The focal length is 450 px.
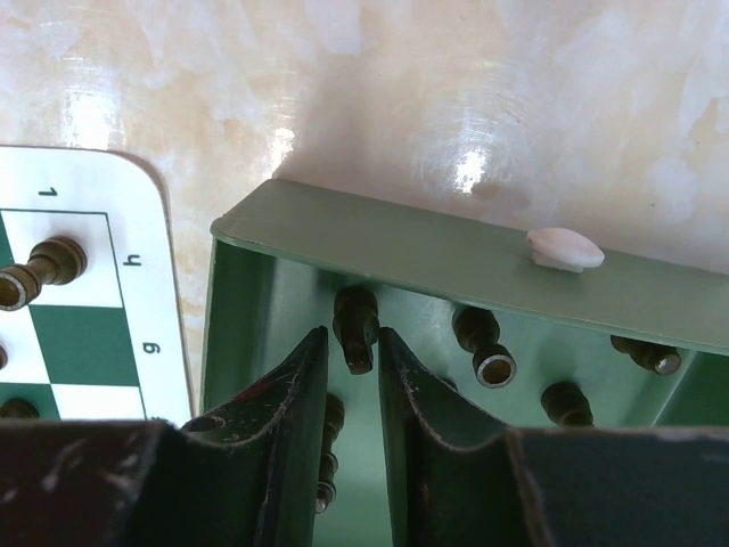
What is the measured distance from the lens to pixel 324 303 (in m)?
0.17

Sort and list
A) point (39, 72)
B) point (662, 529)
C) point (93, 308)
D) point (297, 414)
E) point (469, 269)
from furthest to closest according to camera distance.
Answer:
point (93, 308) → point (39, 72) → point (469, 269) → point (297, 414) → point (662, 529)

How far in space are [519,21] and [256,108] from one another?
0.09 meters

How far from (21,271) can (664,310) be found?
0.19 metres

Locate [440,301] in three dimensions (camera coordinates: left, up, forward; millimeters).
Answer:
(-29, -9, 171)

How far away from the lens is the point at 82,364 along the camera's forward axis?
0.592ft

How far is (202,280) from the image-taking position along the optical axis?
0.17 metres

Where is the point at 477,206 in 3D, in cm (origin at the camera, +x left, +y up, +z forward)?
(-4.0, 2.5, 15.8)

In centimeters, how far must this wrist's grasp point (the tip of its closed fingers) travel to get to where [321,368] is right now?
2.8

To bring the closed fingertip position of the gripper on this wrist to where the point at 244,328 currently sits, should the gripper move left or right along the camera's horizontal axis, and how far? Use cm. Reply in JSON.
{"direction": "left", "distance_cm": 3.8}

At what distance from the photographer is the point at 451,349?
0.18 meters

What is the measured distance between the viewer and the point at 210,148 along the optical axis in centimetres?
14.9

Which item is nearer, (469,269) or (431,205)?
(469,269)

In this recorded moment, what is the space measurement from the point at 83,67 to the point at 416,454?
0.499ft

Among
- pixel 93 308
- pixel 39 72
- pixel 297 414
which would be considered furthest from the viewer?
pixel 93 308

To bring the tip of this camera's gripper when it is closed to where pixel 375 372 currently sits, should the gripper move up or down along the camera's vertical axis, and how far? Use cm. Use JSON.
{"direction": "down", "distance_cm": 1.9}

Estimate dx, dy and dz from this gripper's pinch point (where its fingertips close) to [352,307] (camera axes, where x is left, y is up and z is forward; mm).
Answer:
(0, 10, 10)

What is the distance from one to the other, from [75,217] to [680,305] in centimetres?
19.5

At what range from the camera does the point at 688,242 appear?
0.536 ft

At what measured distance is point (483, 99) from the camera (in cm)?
14.4

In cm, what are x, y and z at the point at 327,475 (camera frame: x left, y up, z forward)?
(1.3, -6.9, 15.4)

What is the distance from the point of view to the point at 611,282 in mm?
128

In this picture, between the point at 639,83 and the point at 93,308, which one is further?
the point at 93,308

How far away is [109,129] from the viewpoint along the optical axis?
14.6 cm

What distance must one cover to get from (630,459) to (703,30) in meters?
0.16

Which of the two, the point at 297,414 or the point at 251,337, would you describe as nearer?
the point at 297,414
